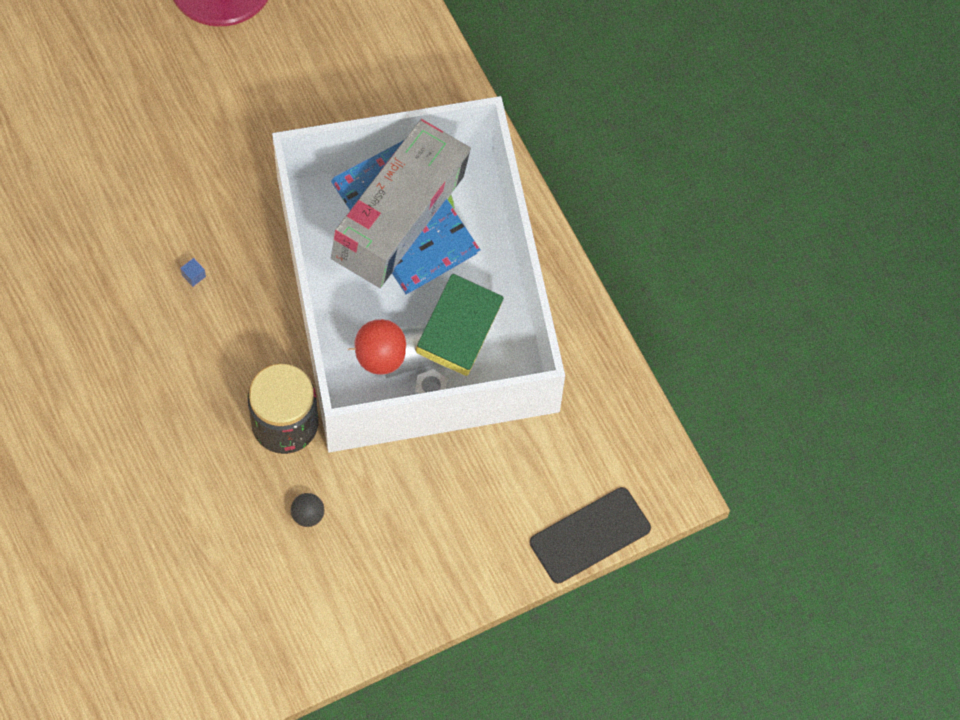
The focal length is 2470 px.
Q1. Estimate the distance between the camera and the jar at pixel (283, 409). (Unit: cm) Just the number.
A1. 305

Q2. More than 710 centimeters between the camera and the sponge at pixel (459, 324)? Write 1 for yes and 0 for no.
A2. 0

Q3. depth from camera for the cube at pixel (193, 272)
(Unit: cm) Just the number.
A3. 321

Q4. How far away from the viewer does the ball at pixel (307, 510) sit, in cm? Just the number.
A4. 306

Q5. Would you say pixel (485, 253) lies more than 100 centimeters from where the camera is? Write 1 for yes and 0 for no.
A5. 1

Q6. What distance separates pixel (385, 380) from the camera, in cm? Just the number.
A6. 318

